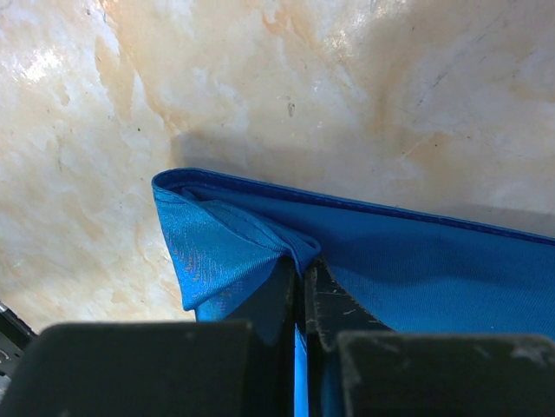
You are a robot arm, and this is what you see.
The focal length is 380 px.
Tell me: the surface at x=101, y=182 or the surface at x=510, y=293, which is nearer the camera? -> The surface at x=510, y=293, by the look of it.
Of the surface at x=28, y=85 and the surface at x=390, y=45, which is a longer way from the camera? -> The surface at x=28, y=85, I'd say.
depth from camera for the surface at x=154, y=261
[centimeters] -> The depth is 19.8 cm.
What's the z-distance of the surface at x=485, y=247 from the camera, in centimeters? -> Depth: 11.7 cm.
